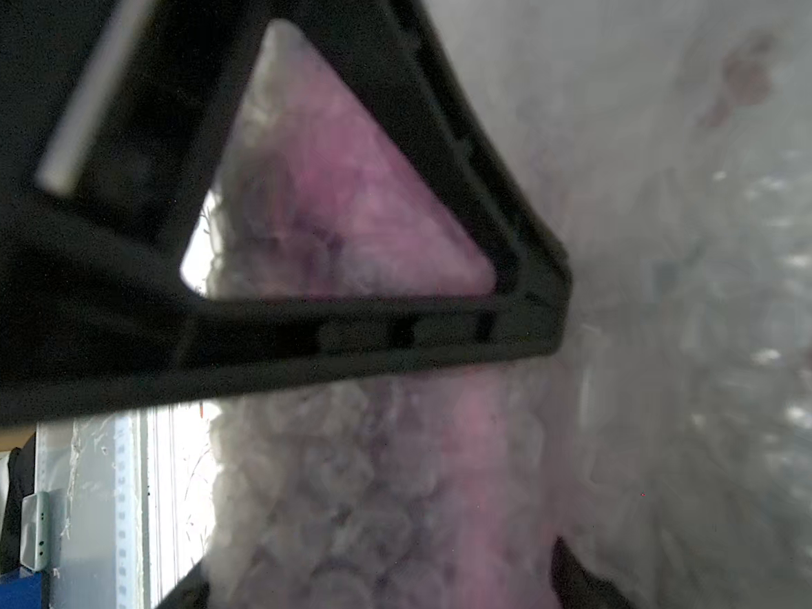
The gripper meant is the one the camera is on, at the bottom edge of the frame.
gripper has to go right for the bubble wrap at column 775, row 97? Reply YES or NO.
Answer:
YES
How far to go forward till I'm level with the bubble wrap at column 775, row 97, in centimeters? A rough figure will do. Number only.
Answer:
2
